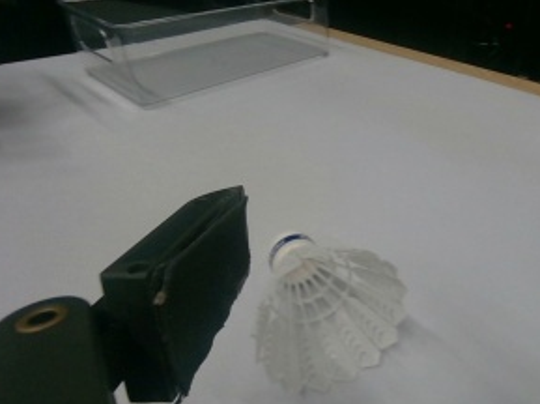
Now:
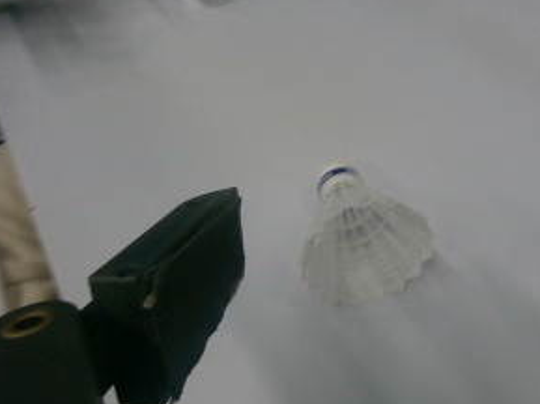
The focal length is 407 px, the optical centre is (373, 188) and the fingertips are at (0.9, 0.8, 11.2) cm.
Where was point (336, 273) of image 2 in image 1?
[298, 354]
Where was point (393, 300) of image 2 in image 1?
[368, 376]
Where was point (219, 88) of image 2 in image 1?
[156, 177]
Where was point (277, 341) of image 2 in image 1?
out of view
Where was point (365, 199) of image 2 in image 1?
[325, 250]
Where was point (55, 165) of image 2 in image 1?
out of view
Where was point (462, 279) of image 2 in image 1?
[442, 341]
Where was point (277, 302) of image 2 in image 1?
[227, 399]
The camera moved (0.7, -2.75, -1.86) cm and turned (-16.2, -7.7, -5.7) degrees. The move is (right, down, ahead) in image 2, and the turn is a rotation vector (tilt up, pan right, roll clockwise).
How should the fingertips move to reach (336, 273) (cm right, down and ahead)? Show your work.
Match in image 1: (298, 354)
Lens distortion: small
Without the rotation = (298, 354) rotated by (16.2, 7.7, 5.7) degrees = (348, 224)
Disparity in y = 224 - 273 = -49 px
Pixels from centre = 224 - 188 = 36 px
Depth = (focal length * move down - pixels from centre * move ahead) / disparity = (407 * (-2.75) - 36 * (-1.86)) / (-49) = (-1119.25 - (-66.96)) / (-49) = -1052.29 / (-49) = 21.5 cm
Right of the camera = (x - centre x) * depth / focal length = (336 - 373) * 21.5 / 407 = -2.0 cm
Down from the camera = (y - centre y) * depth / focal length = (273 - 188) * 21.5 / 407 = 4.5 cm
From the fingertips = (right, down, depth) - fingertips = (-2.0, 4.5, 21.5) - (0.9, 0.8, 11.2) = (-2.9, 3.7, 10.3) cm
Between the fingers? no
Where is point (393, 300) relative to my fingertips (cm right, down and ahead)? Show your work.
Match in image 1: (368, 376)
Lens distortion: small
Without the rotation = (368, 376) rotated by (16.2, 7.7, 5.7) degrees = (410, 251)
Disparity in y = 251 - 300 = -49 px
Pixels from centre = 251 - 188 = 63 px
Depth = (focal length * move down - pixels from centre * move ahead) / disparity = (407 * (-2.75) - 63 * (-1.86)) / (-49) = (-1119.25 - (-117.18)) / (-49) = -1002.07 / (-49) = 20.5 cm
Right of the camera = (x - centre x) * depth / focal length = (393 - 373) * 20.5 / 407 = 1.0 cm
Down from the camera = (y - centre y) * depth / focal length = (300 - 188) * 20.5 / 407 = 5.6 cm
From the fingertips = (right, down, depth) - fingertips = (1.0, 5.6, 20.5) - (0.9, 0.8, 11.2) = (0.1, 4.8, 9.3) cm
Between the fingers? no
